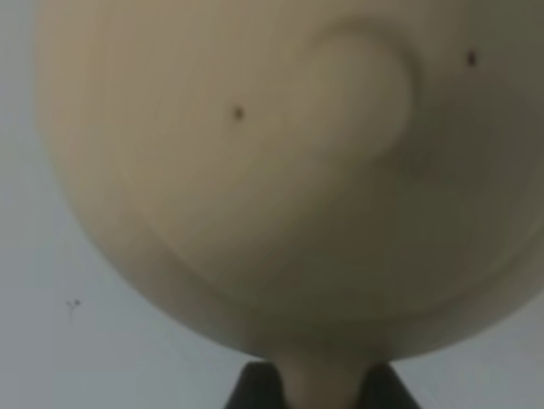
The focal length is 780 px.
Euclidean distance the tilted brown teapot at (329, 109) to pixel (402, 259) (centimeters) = 2.3
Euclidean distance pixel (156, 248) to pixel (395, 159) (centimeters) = 3.4
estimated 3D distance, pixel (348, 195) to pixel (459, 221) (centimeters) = 1.6
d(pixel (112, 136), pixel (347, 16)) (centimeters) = 3.4
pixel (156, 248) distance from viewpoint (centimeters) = 10.6
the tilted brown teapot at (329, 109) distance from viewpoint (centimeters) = 9.3
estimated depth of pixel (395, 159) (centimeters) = 9.6
